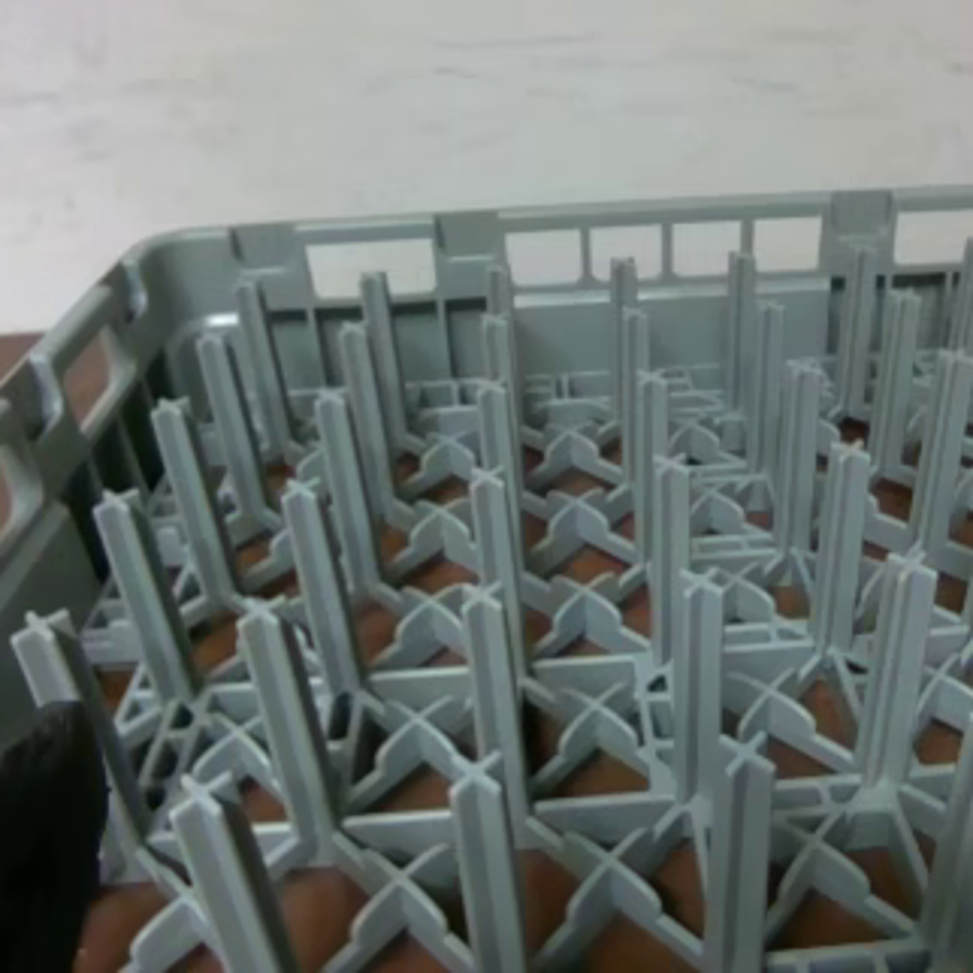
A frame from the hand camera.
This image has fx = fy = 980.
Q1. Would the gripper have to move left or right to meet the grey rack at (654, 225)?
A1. right

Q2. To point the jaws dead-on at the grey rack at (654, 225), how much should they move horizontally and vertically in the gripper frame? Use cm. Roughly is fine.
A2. right 2cm and down 4cm

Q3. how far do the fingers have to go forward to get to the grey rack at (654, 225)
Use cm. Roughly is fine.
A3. around 39cm

